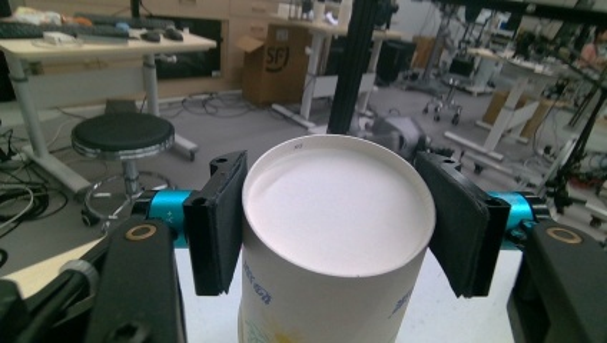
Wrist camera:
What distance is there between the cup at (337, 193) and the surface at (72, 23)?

Looks like 161 cm.

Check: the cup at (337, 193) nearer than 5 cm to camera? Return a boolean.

false

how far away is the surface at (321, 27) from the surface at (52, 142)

Roughly 169 cm.

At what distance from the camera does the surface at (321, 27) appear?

Somewhere near 199 cm.

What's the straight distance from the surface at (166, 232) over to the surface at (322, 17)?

About 238 cm, straight-line.

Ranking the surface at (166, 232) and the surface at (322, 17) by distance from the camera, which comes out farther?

That would be the surface at (322, 17).

